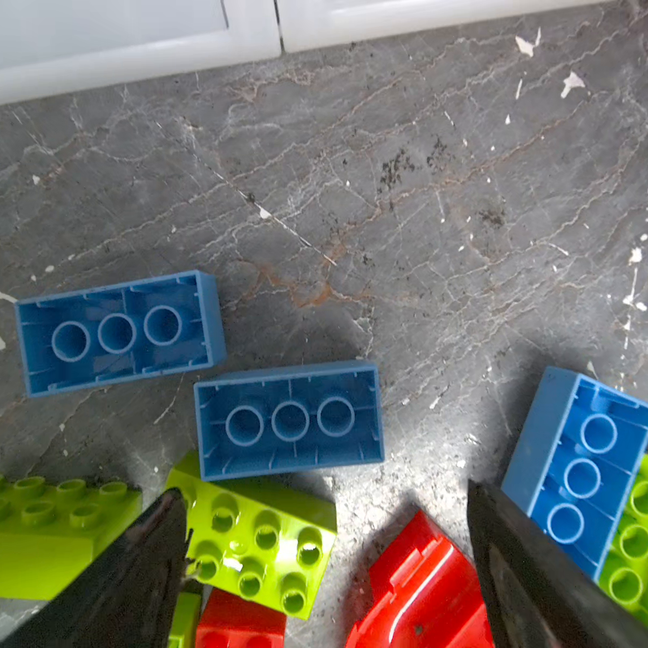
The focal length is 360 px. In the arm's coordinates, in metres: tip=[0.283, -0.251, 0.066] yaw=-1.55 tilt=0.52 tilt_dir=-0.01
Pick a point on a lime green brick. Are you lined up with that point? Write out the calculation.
Lime green brick: at (5, 541)
Spot straight below the gripper: (326, 470)
Gap right in the image: about -0.102 m
Gap up in the image: about -0.018 m
Image right, in the arm's axes = (cos(yaw), sin(yaw)) = (cos(-1.55), sin(-1.55)) = (0.021, -1.000)
Image up, in the arm's axes = (-sin(yaw), cos(yaw)) = (1.000, 0.021)
Move = gap right * image right + gap up * image up = -0.102 * (0.021, -1.000) + (-0.018) * (1.000, 0.021) = (-0.020, 0.102) m
Target = tip + move = (0.283, -0.251) + (-0.020, 0.102) = (0.263, -0.149) m
Length of the move = sqrt((-0.020)^2 + 0.102^2) = 0.104 m
Lined up (within 0.02 m)? 0.104 >= 0.02, so no
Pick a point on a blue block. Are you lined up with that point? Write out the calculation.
Blue block: at (135, 329)
Spot straight below the gripper: (326, 470)
Gap right in the image: about -0.066 m
Gap up in the image: about 0.045 m
Image right, in the arm's axes = (cos(yaw), sin(yaw)) = (cos(-1.55), sin(-1.55)) = (0.021, -1.000)
Image up, in the arm's axes = (-sin(yaw), cos(yaw)) = (1.000, 0.021)
Move = gap right * image right + gap up * image up = -0.066 * (0.021, -1.000) + 0.045 * (1.000, 0.021) = (0.044, 0.067) m
Target = tip + move = (0.283, -0.251) + (0.044, 0.067) = (0.327, -0.184) m
Length of the move = sqrt(0.044^2 + 0.067^2) = 0.080 m
Lined up (within 0.02 m)? 0.080 >= 0.02, so no
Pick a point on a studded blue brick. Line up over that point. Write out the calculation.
Studded blue brick: at (585, 435)
Spot straight below the gripper: (326, 470)
Gap right in the image: about 0.097 m
Gap up in the image: about 0.008 m
Image right, in the arm's axes = (cos(yaw), sin(yaw)) = (cos(-1.55), sin(-1.55)) = (0.021, -1.000)
Image up, in the arm's axes = (-sin(yaw), cos(yaw)) = (1.000, 0.021)
Move = gap right * image right + gap up * image up = 0.097 * (0.021, -1.000) + 0.008 * (1.000, 0.021) = (0.010, -0.097) m
Target = tip + move = (0.283, -0.251) + (0.010, -0.097) = (0.293, -0.348) m
Length of the move = sqrt(0.010^2 + (-0.097)^2) = 0.098 m
Lined up before moving (within 0.02 m)? 0.098 >= 0.02, so no
